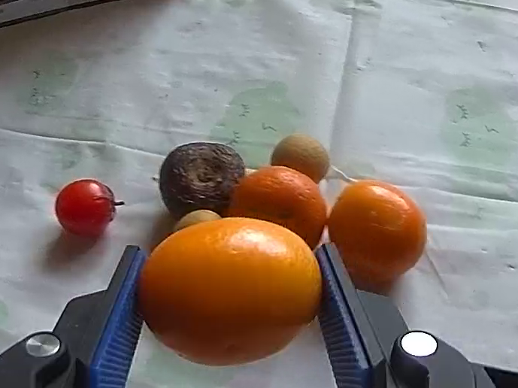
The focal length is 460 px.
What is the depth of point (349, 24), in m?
0.307
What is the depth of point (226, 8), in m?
0.342
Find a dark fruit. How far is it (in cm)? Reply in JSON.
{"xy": [198, 176], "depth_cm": 20.2}
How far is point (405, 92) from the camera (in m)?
0.253
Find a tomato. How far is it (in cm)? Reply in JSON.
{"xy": [86, 204], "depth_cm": 20.0}
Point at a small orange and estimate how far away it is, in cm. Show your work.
Pixel: (274, 193)
Edge pixels: (238, 182), (326, 218)
Apparent span = √((326 - 238)² + (218 - 182)²) = 95 px
Actual span ≈ 3.7 cm
Depth = focal length × actual span / apparent span = 460 × 3.7 / 95 = 17.9 cm
